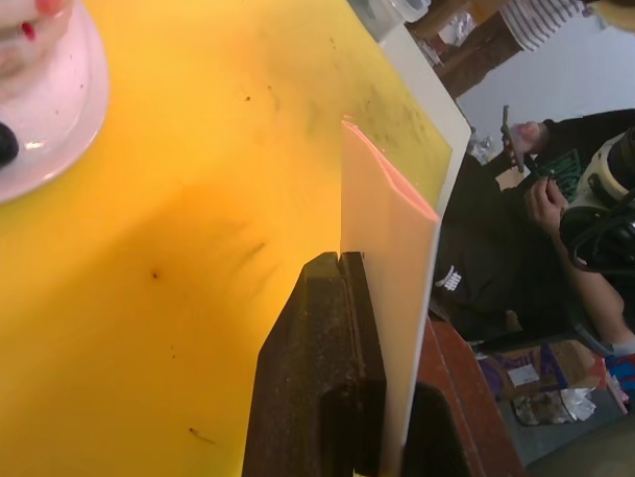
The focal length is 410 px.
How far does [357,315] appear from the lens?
0.221 ft

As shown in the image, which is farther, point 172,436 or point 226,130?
point 226,130

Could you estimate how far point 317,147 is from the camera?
0.242m

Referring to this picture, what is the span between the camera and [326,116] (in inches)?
10.46

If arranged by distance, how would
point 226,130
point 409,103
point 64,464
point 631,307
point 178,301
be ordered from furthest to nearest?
point 631,307
point 409,103
point 226,130
point 178,301
point 64,464

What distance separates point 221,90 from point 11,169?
4.42 inches

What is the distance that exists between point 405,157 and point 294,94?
0.413 ft

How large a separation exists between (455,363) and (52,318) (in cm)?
10.1

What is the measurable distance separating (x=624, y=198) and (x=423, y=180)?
14.9 cm

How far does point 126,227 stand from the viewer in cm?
13.4

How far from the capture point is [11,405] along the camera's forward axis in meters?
0.095

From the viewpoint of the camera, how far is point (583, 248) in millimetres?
332

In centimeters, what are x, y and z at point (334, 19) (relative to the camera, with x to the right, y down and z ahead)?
(1.4, -18.6, 34.8)

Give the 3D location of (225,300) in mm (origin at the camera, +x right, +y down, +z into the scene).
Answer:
(-34, 22, 150)

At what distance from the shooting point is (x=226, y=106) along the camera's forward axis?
19.6 cm

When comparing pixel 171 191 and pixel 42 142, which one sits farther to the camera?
pixel 171 191

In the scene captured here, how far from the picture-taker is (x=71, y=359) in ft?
0.350

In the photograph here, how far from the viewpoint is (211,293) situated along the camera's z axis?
0.479 ft

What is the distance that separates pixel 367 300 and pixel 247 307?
94 mm

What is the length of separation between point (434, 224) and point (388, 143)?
0.285m

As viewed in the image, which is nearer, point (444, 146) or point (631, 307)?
point (444, 146)

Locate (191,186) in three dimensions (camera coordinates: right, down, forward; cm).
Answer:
(-4.9, -2.0, 16.0)

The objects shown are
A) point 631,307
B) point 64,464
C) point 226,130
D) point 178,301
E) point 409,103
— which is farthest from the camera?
point 631,307
